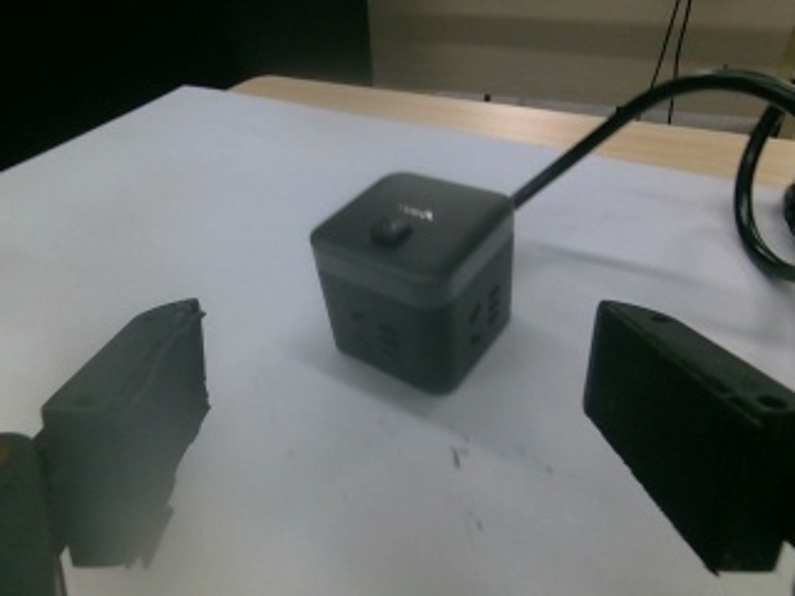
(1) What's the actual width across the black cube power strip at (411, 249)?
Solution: 7.3 cm
